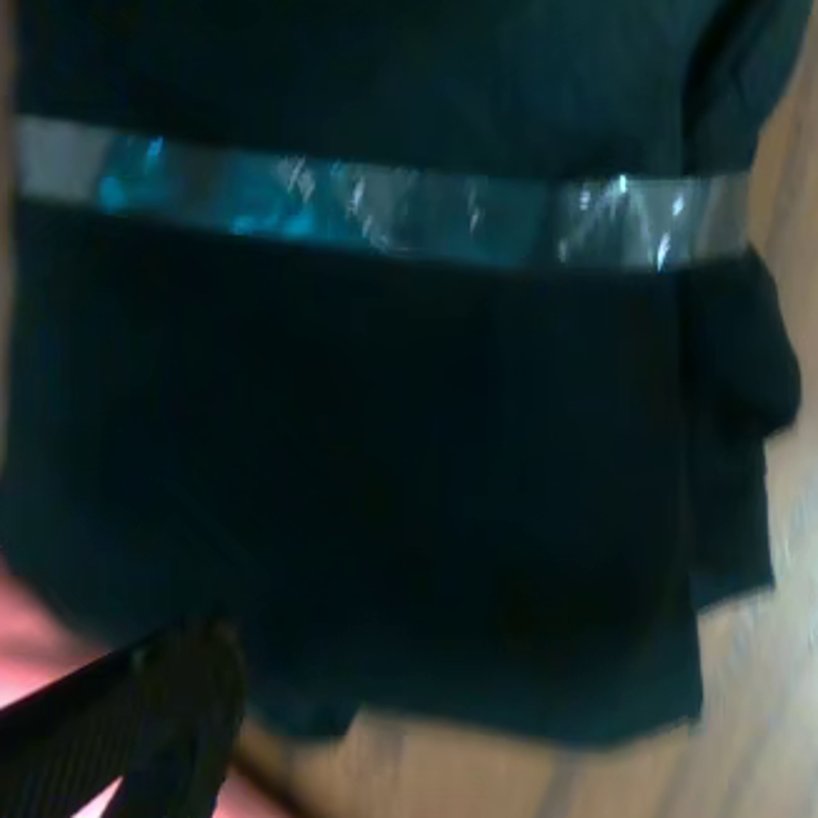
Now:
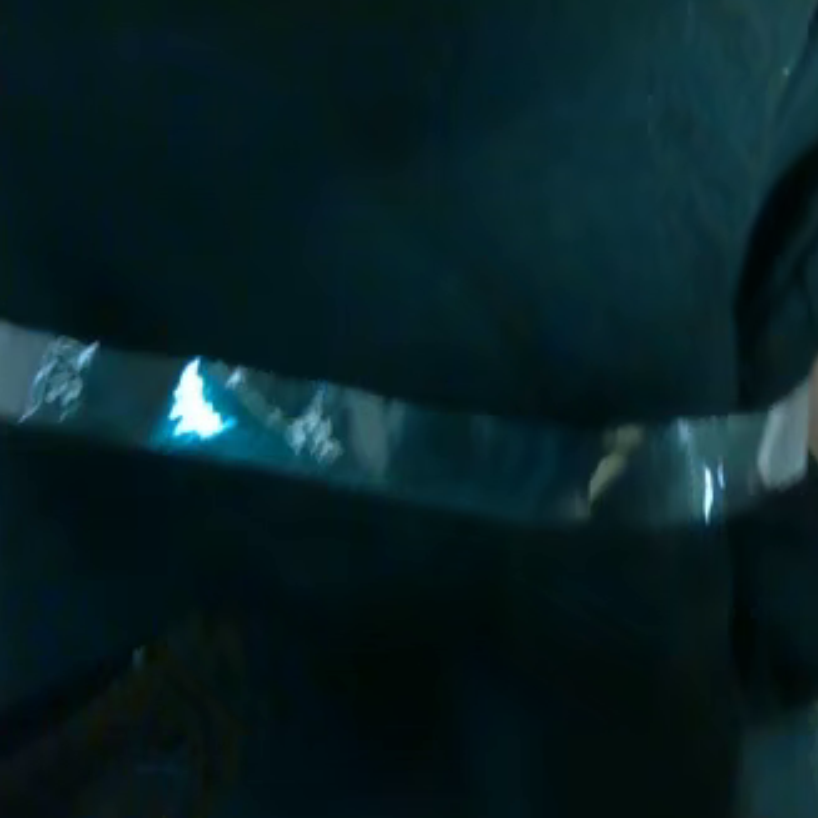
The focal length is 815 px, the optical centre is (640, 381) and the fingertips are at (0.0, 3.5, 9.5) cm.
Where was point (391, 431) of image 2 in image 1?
[398, 198]
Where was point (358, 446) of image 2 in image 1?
[372, 214]
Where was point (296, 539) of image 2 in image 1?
[323, 302]
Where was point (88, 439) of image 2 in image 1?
[146, 218]
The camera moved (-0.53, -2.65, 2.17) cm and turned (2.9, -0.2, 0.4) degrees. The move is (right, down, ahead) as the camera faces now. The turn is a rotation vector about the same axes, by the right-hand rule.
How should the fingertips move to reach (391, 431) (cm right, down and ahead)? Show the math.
Match in image 1: (398, 198)
Lens distortion: small
Corrected for the turn = (398, 198) rotated by (-2.9, 0.2, -0.4) degrees = (402, 243)
Shift in y = 243 - 431 = -188 px
Pixels from centre = 243 - 381 = -138 px
Depth = (focal length · move down - pixels from centre · move ahead) / shift = (815 · (-2.65) - (-138) · 2.17) / (-188) = (-2159.75 - (-299.46)) / (-188) = -1860.29 / (-188) = 9.9 cm
Right of the camera = (x - centre x) · depth / focal length = (391 - 640) · 9.9 / 815 = -3.0 cm
Down from the camera = (y - centre y) · depth / focal length = (431 - 381) · 9.9 / 815 = 0.6 cm
Offset = (right, down, depth) - fingertips = (-3.0, 0.6, 9.9) - (0.0, 3.5, 9.5) = (-3.0, -2.9, 0.4) cm
Would closing now pinch that exact spot? no
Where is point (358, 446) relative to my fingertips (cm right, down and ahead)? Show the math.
Match in image 1: (372, 214)
Lens distortion: small
Corrected for the turn = (372, 214) rotated by (-2.9, 0.2, -0.4) degrees = (377, 259)
Shift in y = 259 - 446 = -187 px
Pixels from centre = 259 - 381 = -122 px
Depth = (focal length · move down - pixels from centre · move ahead) / shift = (815 · (-2.65) - (-122) · 2.17) / (-187) = (-2159.75 - (-264.74)) / (-187) = -1895.01 / (-187) = 10.1 cm
Right of the camera = (x - centre x) · depth / focal length = (358 - 640) · 10.1 / 815 = -3.5 cm
Down from the camera = (y - centre y) · depth / focal length = (446 - 381) · 10.1 / 815 = 0.8 cm
Offset = (right, down, depth) - fingertips = (-3.5, 0.8, 10.1) - (0.0, 3.5, 9.5) = (-3.5, -2.7, 0.6) cm
Would closing now pinch that exact spot? no
